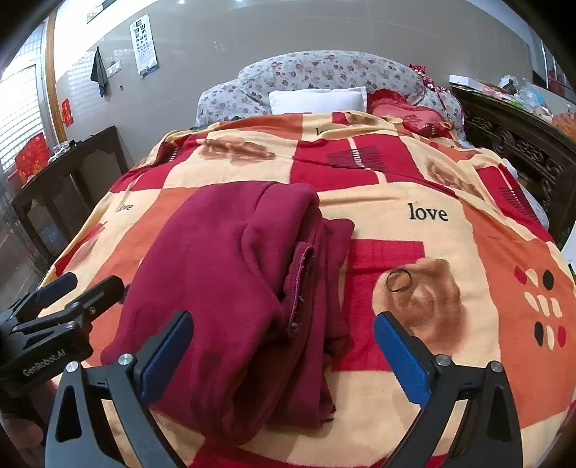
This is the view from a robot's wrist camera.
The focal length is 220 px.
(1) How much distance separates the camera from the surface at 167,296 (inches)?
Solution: 6.2 in from the camera.
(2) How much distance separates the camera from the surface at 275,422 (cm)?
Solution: 11.7 cm or so.
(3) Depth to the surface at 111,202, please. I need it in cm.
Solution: That's 40.8 cm.
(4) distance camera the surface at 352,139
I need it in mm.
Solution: The depth is 457 mm.
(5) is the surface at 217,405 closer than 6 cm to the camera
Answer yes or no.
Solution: No
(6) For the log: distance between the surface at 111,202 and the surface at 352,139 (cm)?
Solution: About 60.0 cm.
